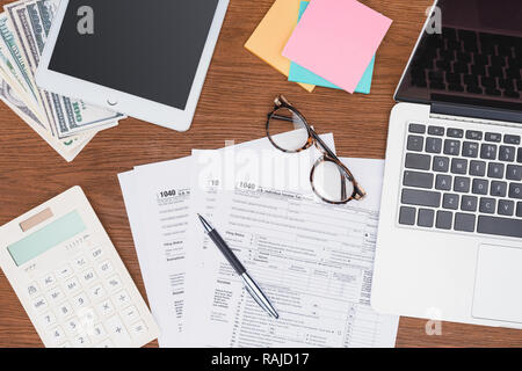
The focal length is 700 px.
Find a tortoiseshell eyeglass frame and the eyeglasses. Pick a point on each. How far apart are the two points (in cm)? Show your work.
Tortoiseshell eyeglass frame: pixel (320, 147), depth ~ 76.0 cm
Eyeglasses: pixel (325, 166), depth ~ 76.5 cm
Offset across the image ~ 2.1 cm
Depth offset = 76.5 - 76.0 = 0.5 cm
Total distance = sqrt(offset across the image**2 + depth offset**2) = sqrt(2.1**2 + 0.5**2) = 2.2 cm
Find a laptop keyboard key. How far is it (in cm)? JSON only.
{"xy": [421, 197], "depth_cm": 73.7}
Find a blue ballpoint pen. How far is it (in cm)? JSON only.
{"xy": [239, 269], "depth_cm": 75.8}
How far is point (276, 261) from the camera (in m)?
0.768
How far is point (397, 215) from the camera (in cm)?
74.0
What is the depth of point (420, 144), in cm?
74.1
